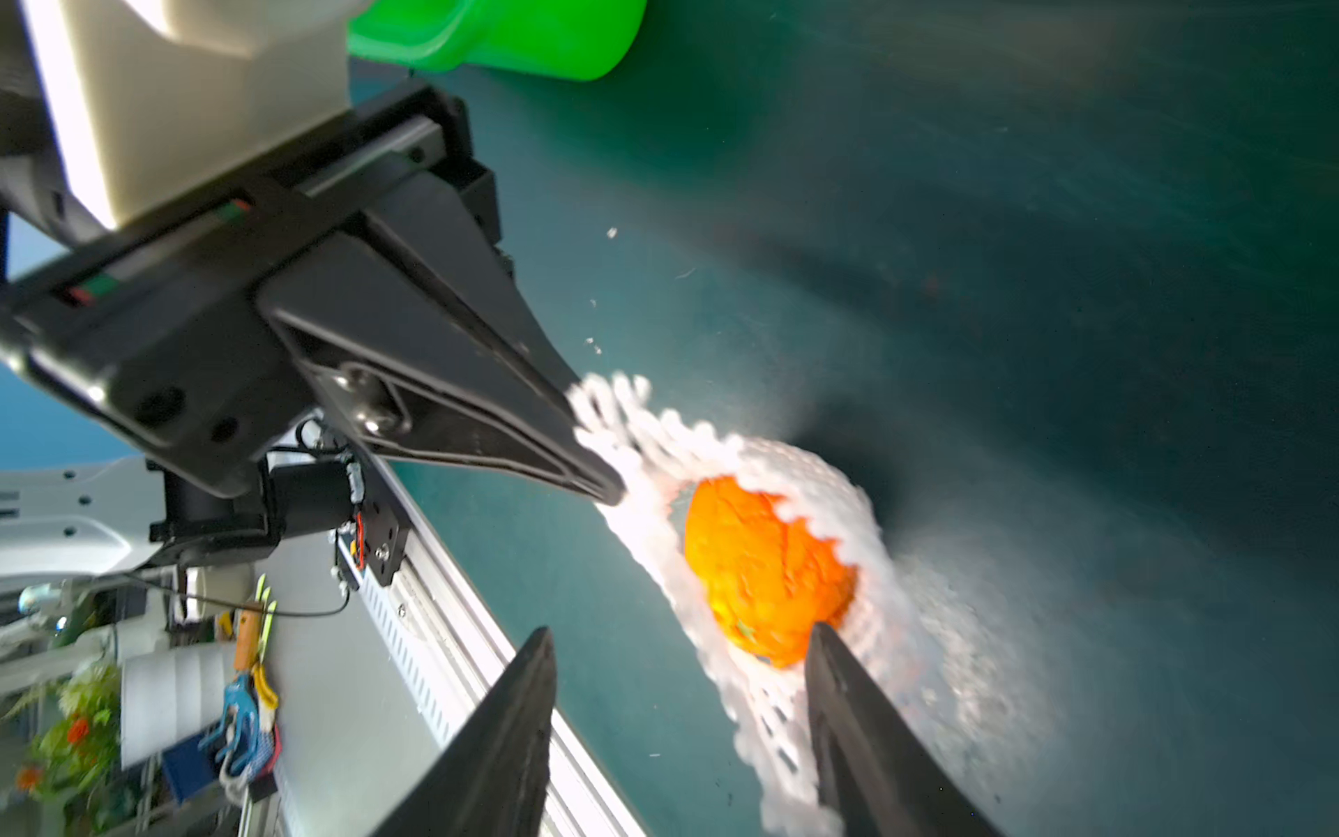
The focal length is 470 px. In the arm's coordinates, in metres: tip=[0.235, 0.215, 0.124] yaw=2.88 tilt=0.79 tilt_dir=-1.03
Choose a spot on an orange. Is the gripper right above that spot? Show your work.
Orange: pixel (778, 582)
Going straight down, the gripper lands at: (765, 599)
Offset right in the picture ≈ 0.003 m
Offset up in the picture ≈ 0.005 m
Picture right, in the arm's axes = (cos(yaw), sin(yaw)) = (cos(2.88), sin(2.88)) = (-0.966, 0.259)
Picture up, in the arm's axes = (-sin(yaw), cos(yaw)) = (-0.259, -0.966)
Move = offset right × picture right + offset up × picture up = 0.003 × (-0.966, 0.259) + 0.005 × (-0.259, -0.966) = (-0.004, -0.004) m
Goal = tip + move = (0.235, 0.215) + (-0.004, -0.004) = (0.231, 0.211) m
Length of the move = √((-0.004)² + (-0.004)²) = 0.006 m
Lined up (within 0.02 m)? 0.006 < 0.02, so yes
